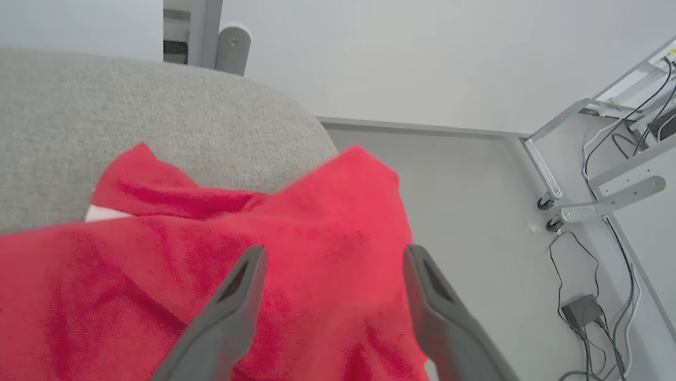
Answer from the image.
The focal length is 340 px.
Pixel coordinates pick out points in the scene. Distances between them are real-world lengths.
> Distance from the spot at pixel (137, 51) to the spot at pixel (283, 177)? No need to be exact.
Around 11 inches.
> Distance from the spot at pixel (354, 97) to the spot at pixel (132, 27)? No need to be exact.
Around 19 inches.
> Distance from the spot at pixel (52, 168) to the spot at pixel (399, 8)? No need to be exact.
Around 24 inches.
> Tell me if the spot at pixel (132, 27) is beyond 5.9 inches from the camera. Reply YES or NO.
YES.
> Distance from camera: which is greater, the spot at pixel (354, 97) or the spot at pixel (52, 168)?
The spot at pixel (354, 97).
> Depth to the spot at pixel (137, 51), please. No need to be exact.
Around 15 inches.
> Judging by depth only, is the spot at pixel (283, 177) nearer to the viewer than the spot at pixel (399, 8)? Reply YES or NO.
YES.
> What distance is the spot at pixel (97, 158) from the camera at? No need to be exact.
Around 8 inches.
